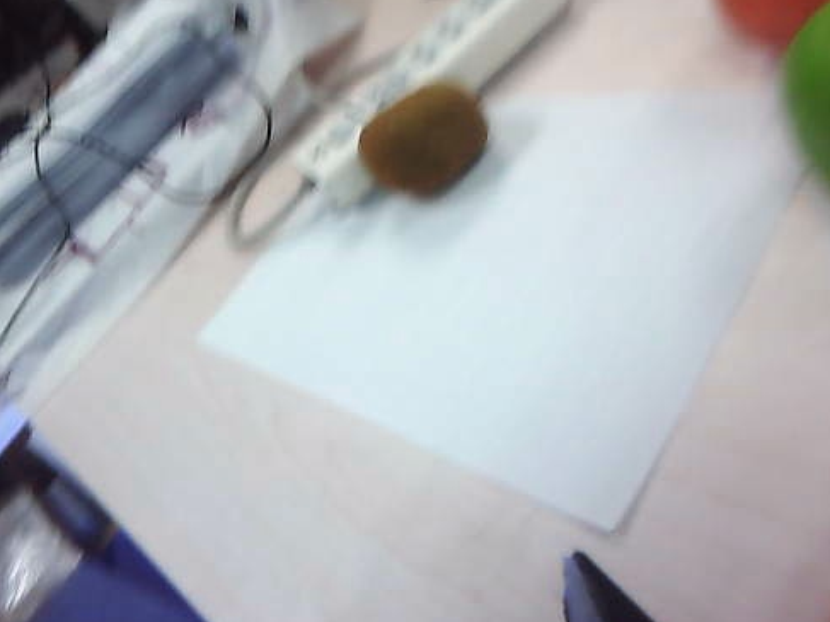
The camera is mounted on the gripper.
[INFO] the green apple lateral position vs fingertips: right: 0.156 m
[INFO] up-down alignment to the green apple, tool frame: up: 0.013 m
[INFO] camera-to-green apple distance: 0.236 m
